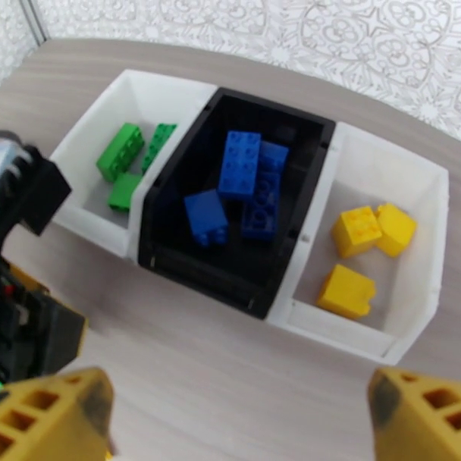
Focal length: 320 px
Prompt: Sliding the small yellow studded plastic brick at (356, 233) toward the blue brick at (241, 155)? Push it right or left, as the camera sees it?
[a] right
[b] left
Response: b

Prompt: Sliding the camera sideways to get the small yellow studded plastic brick at (356, 233) out of the shot quickest, which way should it move, left or right?
[a] left
[b] right
Response: a

Prompt: Which direction, left or right, would you tug the yellow lego at (346, 293) to get it nearer the middle of the image?
[a] left
[b] right
Response: a

Prompt: If the yellow lego at (346, 293) and the blue brick at (241, 155) were both pushed rightward across the camera's view, which of the yellow lego at (346, 293) or the blue brick at (241, 155) would be in the lead?
[a] the blue brick
[b] the yellow lego
Response: b

